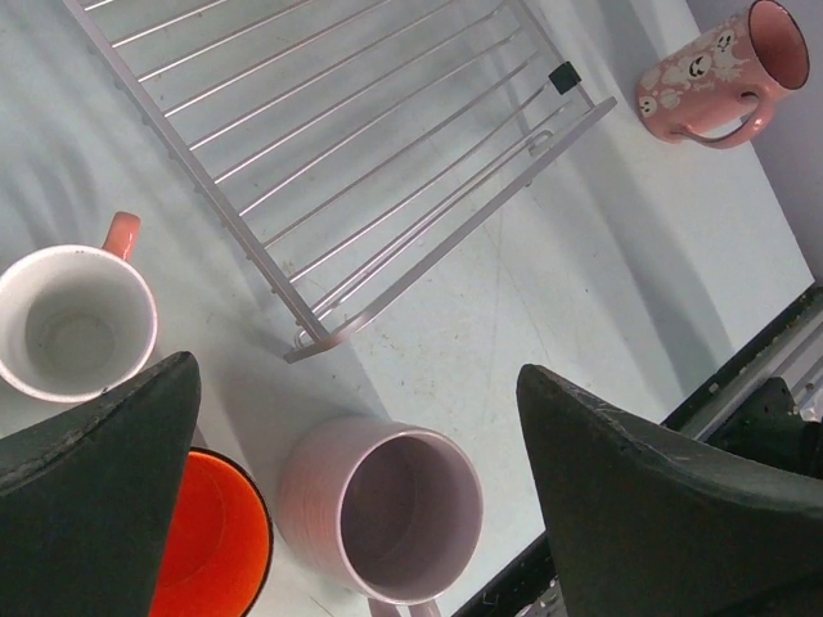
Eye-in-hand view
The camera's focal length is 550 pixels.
[request] The handle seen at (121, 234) is the target. Which way does the pink cup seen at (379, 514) have to move in the image to reach it, right or left?
[reply] Left.
[request] With the handle as the goal, is the required motion of the rack seen at (356, 118) to the left or to the right in the image?
[reply] Left.
[request] In comparison to the handle, how is the rack seen at (356, 118) placed relative to the camera: closer or farther?
[reply] Farther.
[request] Is 20 mm of forward travel too little to carry the fingertips to the point where they line up with the pink cup? Write 1 for yes and 0 for no.
[reply] 1
[request] which way does the rack seen at (356, 118) move in the image to get to the handle, up or down?
[reply] Down.
